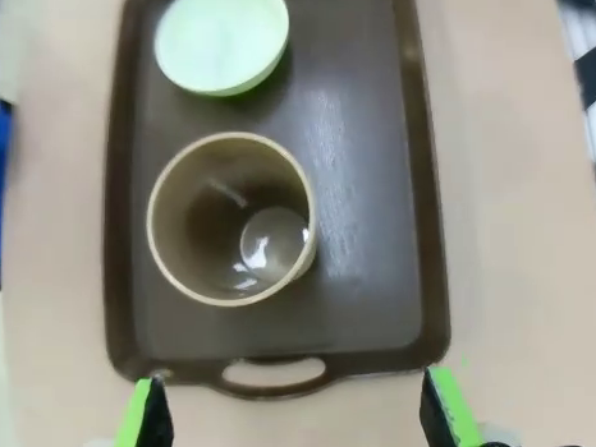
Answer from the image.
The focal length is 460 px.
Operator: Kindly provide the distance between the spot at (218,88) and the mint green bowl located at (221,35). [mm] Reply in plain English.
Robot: Measured point to point, the spot at (218,88) and the mint green bowl located at (221,35) are 55 millimetres apart.
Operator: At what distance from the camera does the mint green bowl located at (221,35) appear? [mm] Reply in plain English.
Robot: Along the camera's viewing axis, the mint green bowl located at (221,35) is 370 millimetres out.
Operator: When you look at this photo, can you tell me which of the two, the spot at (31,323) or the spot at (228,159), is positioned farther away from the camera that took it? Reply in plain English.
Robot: Seen from the camera, of the spot at (31,323) and the spot at (228,159) the further one is the spot at (31,323).
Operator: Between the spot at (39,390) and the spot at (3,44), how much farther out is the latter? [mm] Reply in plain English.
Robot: The offset in depth of the spot at (3,44) relative to the spot at (39,390) is 1139 millimetres.
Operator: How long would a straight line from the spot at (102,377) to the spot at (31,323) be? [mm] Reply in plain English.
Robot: Between the spot at (102,377) and the spot at (31,323), the distance is 100 millimetres.
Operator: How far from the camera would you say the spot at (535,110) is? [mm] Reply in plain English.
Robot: The spot at (535,110) is at a depth of 385 millimetres.
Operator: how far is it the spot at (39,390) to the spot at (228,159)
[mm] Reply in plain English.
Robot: Going straight from the spot at (39,390) to the spot at (228,159) covers 331 millimetres.
